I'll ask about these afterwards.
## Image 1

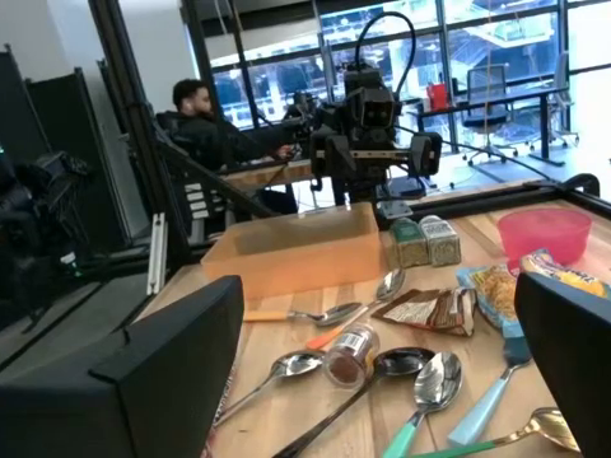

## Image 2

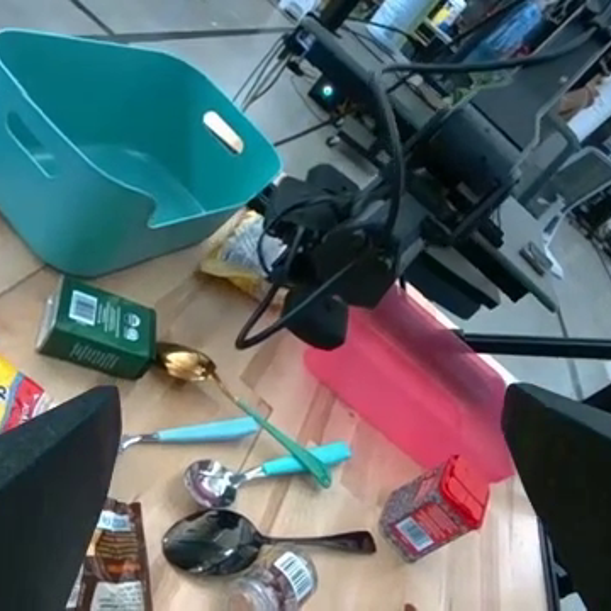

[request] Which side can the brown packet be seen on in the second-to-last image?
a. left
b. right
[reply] b
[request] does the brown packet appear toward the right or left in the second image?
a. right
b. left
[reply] b
